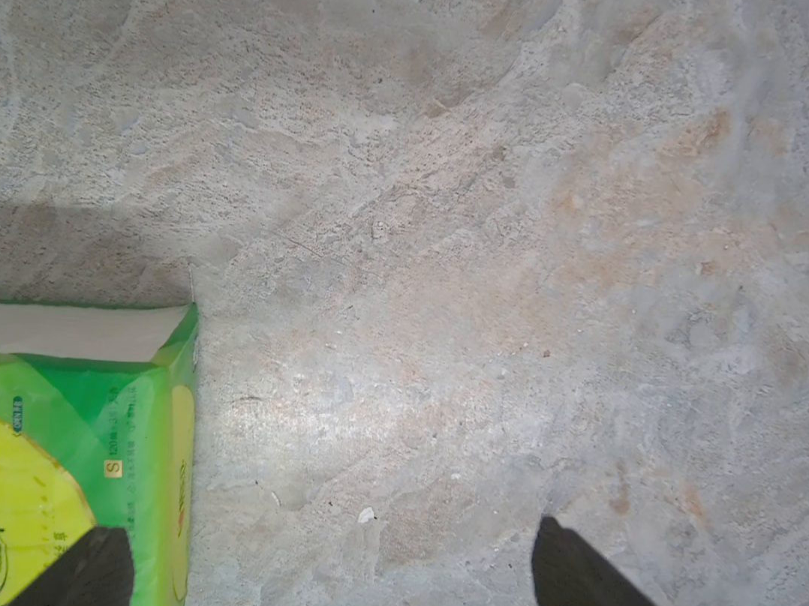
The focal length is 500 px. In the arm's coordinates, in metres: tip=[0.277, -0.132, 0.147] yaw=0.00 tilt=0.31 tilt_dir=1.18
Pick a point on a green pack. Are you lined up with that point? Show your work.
Green pack: pixel (27, 409)
Spot straight below the gripper: (300, 323)
Offset right in the image ≈ -0.087 m
Offset up in the image ≈ -0.003 m
Image right, in the arm's axes = (cos(yaw), sin(yaw)) = (cos(0.00), sin(0.00)) = (1.000, 0.000)
Image up, in the arm's axes = (-sin(yaw), cos(yaw)) = (0.000, 1.000)
Move = offset right · image right + offset up · image up = -0.087 · (1.000, 0.000) + (-0.003) · (0.000, 1.000) = (-0.087, -0.003) m
New position = tip + move = (0.277, -0.132) + (-0.087, -0.003) = (0.190, -0.135) m
Distance to move = √((-0.087)² + (-0.003)²) = 0.087 m
Lined up (within 0.02 m)? 0.087 ≥ 0.02, so no
